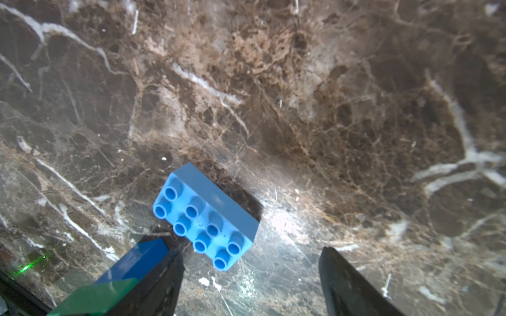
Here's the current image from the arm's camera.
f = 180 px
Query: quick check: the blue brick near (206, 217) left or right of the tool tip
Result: left
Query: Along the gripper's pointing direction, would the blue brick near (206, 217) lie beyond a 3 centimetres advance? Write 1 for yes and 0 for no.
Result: 0
